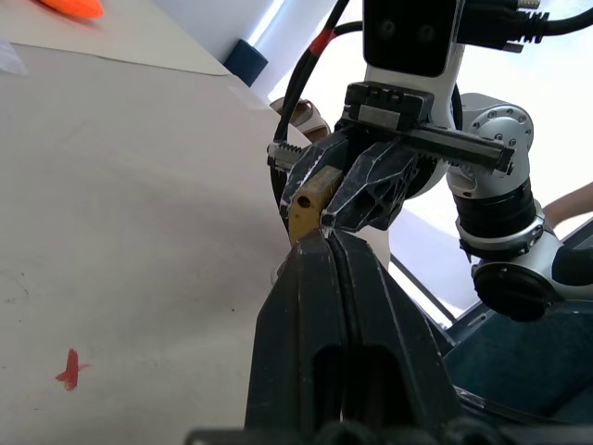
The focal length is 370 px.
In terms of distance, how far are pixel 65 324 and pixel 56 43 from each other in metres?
0.289

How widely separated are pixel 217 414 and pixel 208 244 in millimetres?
116

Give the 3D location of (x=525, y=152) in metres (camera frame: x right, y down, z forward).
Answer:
(0.156, -0.048, 0.247)

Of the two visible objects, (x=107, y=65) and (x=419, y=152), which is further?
(x=107, y=65)

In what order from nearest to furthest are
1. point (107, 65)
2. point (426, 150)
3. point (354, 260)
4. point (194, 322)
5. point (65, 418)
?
point (354, 260), point (65, 418), point (426, 150), point (194, 322), point (107, 65)

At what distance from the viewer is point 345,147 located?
0.503 ft

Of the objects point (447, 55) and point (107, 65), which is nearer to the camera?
point (447, 55)

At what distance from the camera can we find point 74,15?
0.376 metres

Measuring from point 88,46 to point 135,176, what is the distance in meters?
0.201

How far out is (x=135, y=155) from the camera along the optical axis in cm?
27.0

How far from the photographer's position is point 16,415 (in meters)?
0.116

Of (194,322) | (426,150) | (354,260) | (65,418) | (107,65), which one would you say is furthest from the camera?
(107,65)

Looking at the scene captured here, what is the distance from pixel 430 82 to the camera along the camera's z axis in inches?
6.69

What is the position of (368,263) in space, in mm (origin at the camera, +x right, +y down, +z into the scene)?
(15, 8, 75)

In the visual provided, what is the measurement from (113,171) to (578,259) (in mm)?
356

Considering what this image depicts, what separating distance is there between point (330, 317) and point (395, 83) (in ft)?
0.479

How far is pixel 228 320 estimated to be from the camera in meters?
0.207

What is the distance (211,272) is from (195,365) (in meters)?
0.069

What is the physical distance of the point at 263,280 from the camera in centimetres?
25.9

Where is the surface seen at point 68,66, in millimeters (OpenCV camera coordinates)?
(-191, -132, 302)

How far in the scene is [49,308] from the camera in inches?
5.82

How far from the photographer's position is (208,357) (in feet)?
0.591
